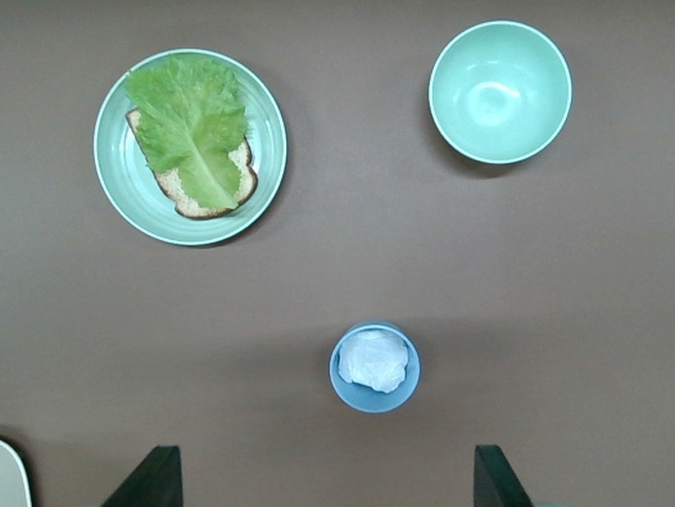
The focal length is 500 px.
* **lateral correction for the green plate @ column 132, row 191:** left
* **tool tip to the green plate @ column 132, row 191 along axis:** 37 cm
